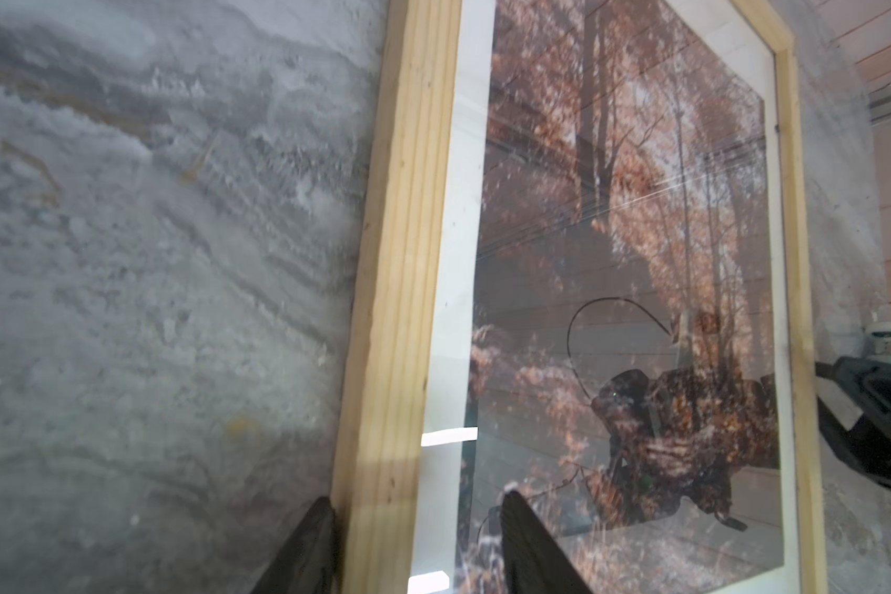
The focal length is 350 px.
Input: How far does the glazing at column 525, row 324 sit to either side of the jaws, in mm?
Output: 43 to the right
Input: What is the depth value of the glazing at column 525, row 324, in mm? Digits only.
Output: 137
Input: In the wrist cam view, is the glazing at column 525, row 324 up or down from where the gripper points, and by how much, in mm?
Output: 22 up
